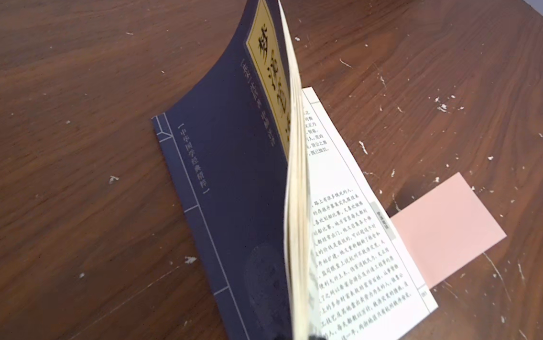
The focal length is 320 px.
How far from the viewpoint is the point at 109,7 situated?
255 millimetres

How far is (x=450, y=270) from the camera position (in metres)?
0.225

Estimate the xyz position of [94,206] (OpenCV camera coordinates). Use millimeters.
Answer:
(-97, 19, 191)

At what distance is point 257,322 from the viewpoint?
0.170 m

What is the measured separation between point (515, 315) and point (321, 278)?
14.9 centimetres

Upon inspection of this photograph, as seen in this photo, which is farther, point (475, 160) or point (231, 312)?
point (475, 160)

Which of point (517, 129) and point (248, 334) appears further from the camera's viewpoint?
point (517, 129)

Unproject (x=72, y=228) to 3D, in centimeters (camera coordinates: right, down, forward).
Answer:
(-10.5, 2.8, 18.5)

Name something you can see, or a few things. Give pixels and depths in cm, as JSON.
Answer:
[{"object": "pink sticky note", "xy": [448, 231], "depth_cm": 23.8}]

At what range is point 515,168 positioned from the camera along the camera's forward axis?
28.5 cm

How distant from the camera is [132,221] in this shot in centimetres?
19.2

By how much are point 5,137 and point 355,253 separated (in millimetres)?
219

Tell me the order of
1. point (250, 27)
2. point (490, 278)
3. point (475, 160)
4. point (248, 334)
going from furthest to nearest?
1. point (475, 160)
2. point (490, 278)
3. point (248, 334)
4. point (250, 27)

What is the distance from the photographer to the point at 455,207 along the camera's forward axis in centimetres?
24.9

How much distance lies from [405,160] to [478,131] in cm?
10.3

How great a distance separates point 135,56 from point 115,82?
1.00 inches

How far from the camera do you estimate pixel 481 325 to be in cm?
21.2

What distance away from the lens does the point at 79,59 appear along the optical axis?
23.0 cm
